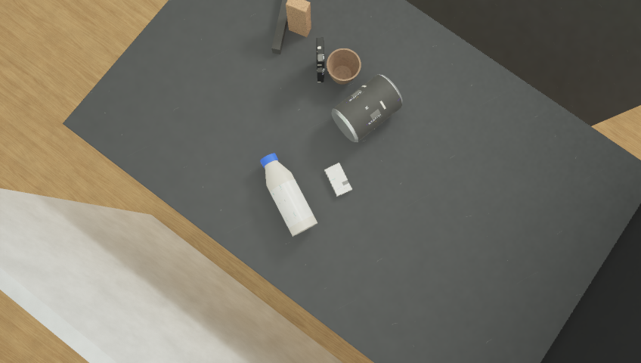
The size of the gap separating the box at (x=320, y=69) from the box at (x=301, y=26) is 52 mm.
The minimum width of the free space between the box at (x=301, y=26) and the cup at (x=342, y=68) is 70 mm.
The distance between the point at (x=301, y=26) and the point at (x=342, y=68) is 107 mm.
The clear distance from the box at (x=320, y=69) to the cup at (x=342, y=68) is 5 mm.
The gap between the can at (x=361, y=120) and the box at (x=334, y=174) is 45 mm.
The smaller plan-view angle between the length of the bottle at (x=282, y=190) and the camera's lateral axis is 62°.
